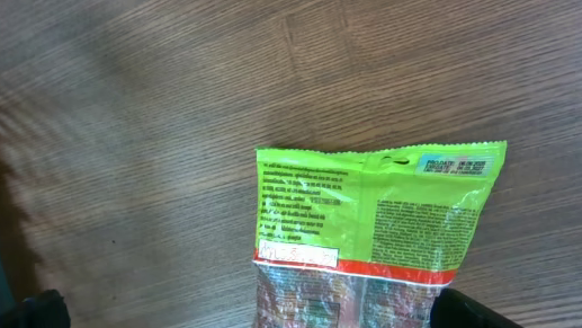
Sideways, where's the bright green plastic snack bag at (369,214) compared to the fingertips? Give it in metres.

0.071 right

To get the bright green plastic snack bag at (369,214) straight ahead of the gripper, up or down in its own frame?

down

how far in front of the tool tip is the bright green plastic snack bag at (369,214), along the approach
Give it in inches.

4.6

